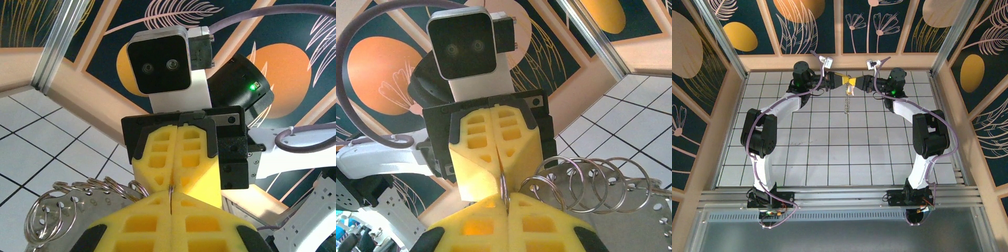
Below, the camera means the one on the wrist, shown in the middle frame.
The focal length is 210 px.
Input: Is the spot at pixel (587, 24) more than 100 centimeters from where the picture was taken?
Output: no
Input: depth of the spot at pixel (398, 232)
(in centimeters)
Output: Estimated at 45.7 centimeters.
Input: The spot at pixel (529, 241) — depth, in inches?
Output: Close to 2.2 inches.
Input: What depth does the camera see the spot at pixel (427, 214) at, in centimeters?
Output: Depth: 87.6 centimeters.
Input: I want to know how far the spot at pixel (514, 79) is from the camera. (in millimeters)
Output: 731 millimeters, roughly.
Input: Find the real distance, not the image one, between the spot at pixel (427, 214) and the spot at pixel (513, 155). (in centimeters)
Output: ~91.6 centimeters
